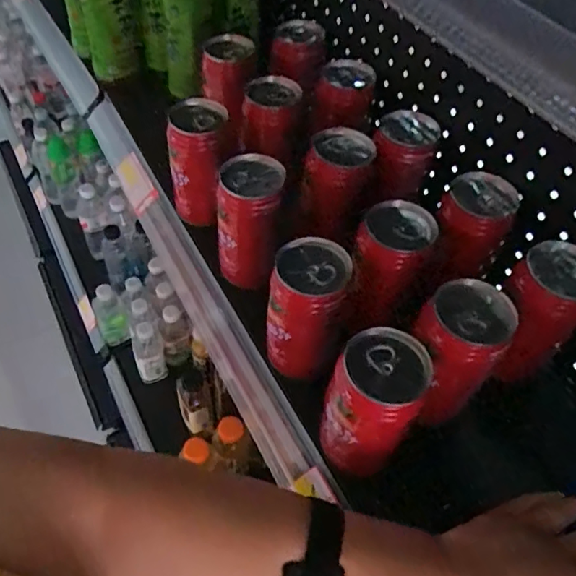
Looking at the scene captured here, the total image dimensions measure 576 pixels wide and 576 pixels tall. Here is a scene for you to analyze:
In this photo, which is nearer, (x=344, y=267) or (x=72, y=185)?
(x=344, y=267)

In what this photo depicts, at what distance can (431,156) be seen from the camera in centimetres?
52.7

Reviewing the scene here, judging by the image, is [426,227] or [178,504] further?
[426,227]

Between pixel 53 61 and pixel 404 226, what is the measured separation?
1.14 meters

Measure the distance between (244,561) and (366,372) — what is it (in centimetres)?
13.9

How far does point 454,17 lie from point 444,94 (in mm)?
68

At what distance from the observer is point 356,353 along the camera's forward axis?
1.217ft

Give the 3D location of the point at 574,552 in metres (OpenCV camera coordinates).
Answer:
(0.191, 0.177, 0.374)

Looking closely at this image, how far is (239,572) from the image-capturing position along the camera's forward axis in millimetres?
324

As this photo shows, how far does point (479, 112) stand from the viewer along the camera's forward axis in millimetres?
489

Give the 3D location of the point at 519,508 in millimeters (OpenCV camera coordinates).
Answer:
(169, 161, 407)

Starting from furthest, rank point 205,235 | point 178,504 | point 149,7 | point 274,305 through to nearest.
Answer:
1. point 149,7
2. point 205,235
3. point 274,305
4. point 178,504

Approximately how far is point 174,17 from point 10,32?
173.1 cm

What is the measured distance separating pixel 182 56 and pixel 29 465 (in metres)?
0.60

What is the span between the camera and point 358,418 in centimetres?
37.1

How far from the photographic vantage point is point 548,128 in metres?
0.44

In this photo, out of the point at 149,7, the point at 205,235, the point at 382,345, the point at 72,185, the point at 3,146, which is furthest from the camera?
the point at 3,146

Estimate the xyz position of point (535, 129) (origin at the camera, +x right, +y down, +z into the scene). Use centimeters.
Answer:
(20.1, -12.9, 44.7)

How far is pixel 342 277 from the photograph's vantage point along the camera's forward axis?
0.41m

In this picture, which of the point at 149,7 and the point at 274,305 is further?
the point at 149,7

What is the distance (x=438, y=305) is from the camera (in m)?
0.40

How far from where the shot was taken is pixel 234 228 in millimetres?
494

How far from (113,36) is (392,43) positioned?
0.43 m
